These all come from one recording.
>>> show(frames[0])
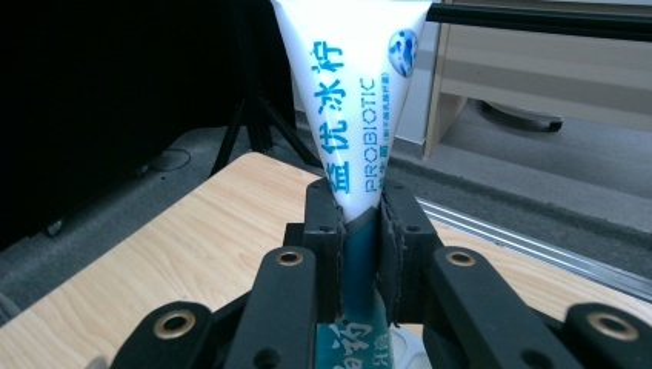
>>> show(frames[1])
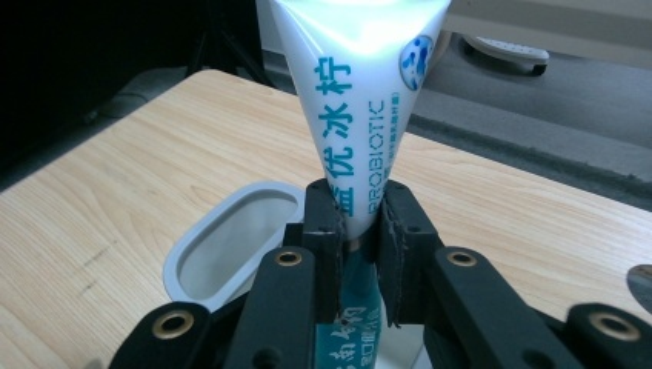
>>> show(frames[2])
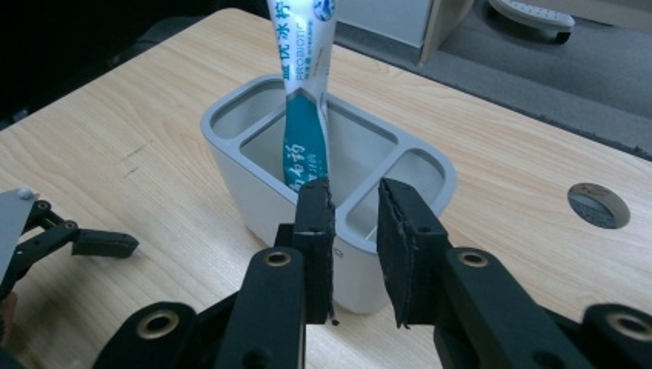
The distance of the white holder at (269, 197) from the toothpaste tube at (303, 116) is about 0.051 m.
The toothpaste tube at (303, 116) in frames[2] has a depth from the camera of 0.193 m.
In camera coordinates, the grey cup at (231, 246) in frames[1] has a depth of 0.181 m.
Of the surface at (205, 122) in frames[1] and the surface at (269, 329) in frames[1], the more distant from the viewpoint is the surface at (205, 122) in frames[1].
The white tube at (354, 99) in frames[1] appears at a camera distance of 0.067 m.
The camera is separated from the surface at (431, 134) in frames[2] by 0.356 m.
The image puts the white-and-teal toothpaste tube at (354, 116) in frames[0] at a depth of 0.081 m.
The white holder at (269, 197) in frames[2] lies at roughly 0.189 m from the camera.
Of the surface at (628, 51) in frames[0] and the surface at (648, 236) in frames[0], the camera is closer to the surface at (628, 51) in frames[0].
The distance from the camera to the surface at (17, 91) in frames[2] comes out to 1.168 m.
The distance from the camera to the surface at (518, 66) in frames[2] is 1.429 m.
